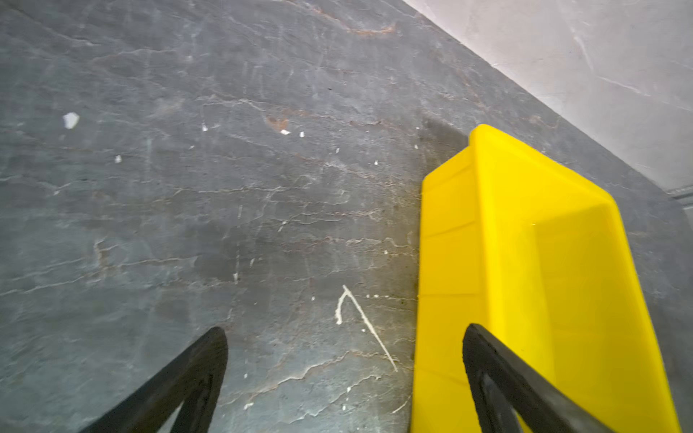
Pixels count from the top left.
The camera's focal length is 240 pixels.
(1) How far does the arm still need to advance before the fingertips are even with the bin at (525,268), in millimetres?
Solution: 140 millimetres
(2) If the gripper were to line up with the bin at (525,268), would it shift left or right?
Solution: right
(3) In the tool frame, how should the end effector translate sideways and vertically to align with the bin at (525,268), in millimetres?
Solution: 194 millimetres right and 82 millimetres down
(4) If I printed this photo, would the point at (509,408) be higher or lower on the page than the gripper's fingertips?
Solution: lower
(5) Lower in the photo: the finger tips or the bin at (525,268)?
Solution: the finger tips
